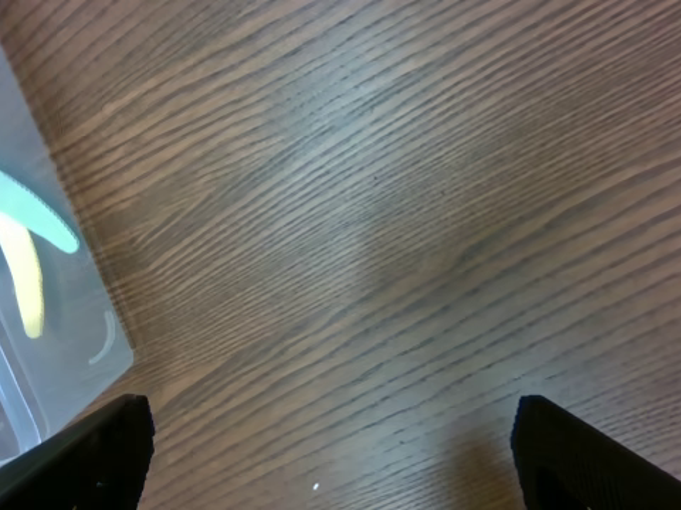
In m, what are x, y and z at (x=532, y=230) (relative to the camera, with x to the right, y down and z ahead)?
(0.098, -0.013, 0.238)

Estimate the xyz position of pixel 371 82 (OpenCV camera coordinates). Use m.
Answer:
(0.016, -0.089, 0.237)

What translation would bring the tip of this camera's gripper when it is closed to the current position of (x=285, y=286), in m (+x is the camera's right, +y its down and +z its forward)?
(-0.028, -0.016, 0.168)

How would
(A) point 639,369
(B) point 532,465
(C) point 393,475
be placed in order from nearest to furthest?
(B) point 532,465, (A) point 639,369, (C) point 393,475

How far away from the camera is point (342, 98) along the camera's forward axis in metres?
0.240

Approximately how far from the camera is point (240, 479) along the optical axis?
291 mm

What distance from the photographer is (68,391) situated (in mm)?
296

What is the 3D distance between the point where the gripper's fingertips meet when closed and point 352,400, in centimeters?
18.2

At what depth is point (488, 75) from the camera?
22.8 centimetres

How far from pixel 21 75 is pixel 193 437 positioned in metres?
0.244

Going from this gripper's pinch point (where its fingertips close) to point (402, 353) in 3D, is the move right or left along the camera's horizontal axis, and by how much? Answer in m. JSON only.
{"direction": "right", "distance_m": 0.038}

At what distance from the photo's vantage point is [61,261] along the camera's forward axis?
274 mm

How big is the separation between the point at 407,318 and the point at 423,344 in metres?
0.018

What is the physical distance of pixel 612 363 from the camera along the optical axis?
0.801ft

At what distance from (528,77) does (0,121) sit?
292mm

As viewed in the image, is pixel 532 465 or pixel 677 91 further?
pixel 677 91

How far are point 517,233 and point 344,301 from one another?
98mm

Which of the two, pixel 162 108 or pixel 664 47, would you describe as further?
pixel 162 108

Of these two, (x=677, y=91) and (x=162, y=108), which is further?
(x=162, y=108)

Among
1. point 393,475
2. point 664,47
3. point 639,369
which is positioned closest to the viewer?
point 664,47

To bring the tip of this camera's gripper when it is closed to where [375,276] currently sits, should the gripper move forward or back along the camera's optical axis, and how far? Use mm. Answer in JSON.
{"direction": "forward", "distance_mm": 160}

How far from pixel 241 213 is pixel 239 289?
0.045 meters

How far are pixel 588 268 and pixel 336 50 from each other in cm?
17.0

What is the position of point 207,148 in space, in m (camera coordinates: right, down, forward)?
(-0.074, -0.060, 0.255)

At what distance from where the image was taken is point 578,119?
22.6 cm

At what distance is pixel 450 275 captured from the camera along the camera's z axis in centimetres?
24.8

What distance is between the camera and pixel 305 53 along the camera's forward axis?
0.783 ft
